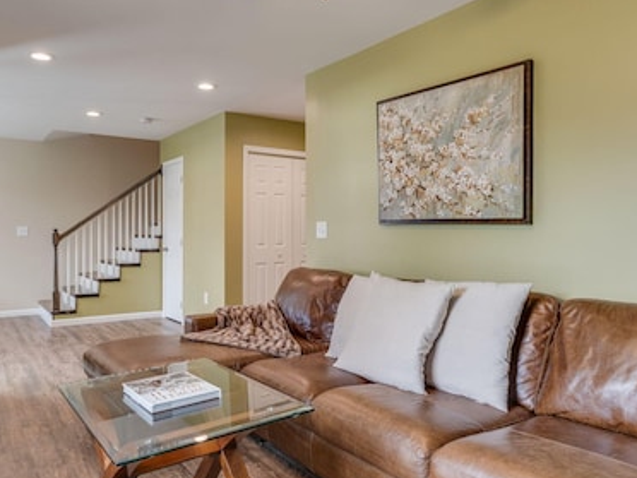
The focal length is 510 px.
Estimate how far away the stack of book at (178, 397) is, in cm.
193.4
